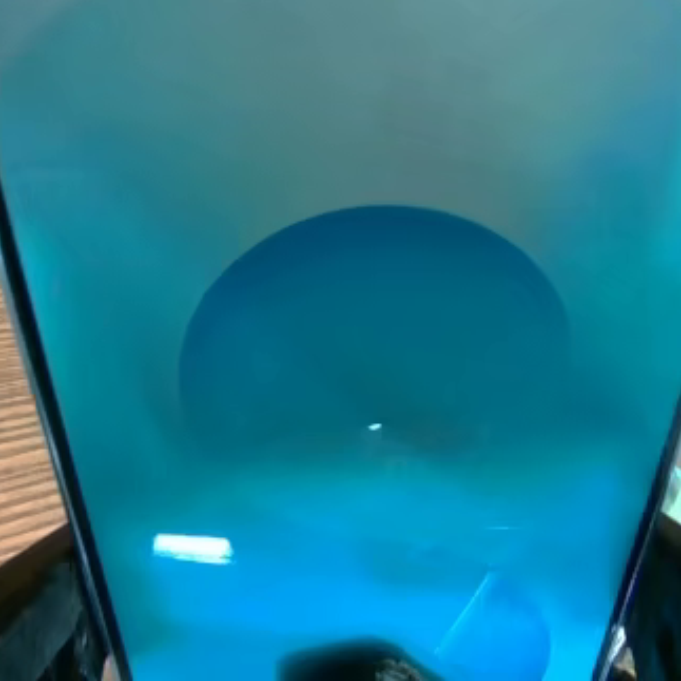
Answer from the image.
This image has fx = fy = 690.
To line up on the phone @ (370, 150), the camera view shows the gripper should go up.
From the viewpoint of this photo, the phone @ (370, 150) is 0.062 metres away.
